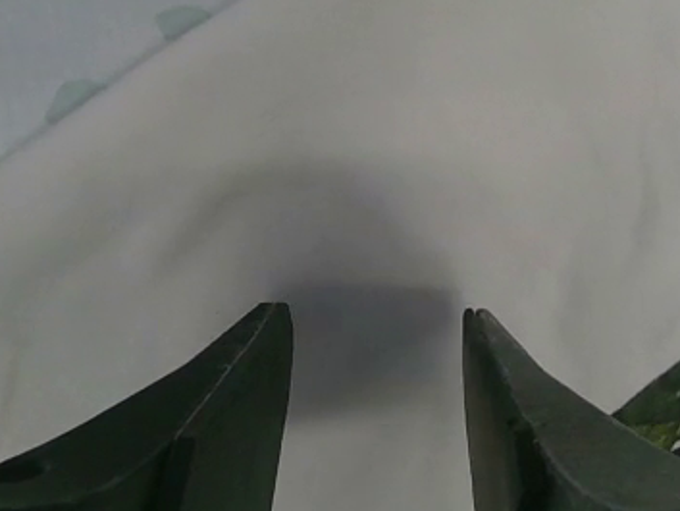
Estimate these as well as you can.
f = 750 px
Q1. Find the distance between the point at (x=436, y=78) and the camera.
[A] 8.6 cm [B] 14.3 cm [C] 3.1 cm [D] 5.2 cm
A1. B

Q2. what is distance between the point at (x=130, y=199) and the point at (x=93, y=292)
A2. 2.1 cm.

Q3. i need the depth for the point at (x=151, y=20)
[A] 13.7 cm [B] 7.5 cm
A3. A

